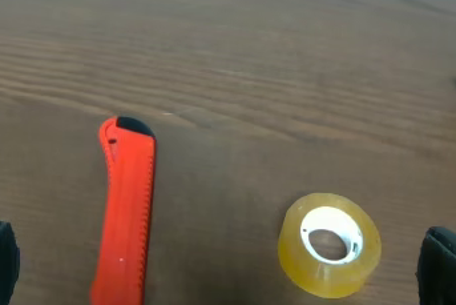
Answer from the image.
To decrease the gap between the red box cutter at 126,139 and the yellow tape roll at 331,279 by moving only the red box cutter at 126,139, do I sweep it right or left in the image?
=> Right.
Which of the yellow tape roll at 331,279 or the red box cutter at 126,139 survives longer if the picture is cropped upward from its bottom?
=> The red box cutter.
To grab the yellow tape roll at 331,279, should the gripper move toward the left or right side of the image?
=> Right.
